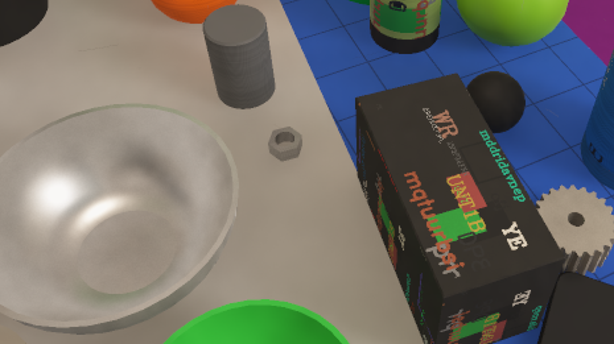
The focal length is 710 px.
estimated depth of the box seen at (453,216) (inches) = 13
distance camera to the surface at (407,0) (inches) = 19
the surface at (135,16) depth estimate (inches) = 22
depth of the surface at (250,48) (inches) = 18
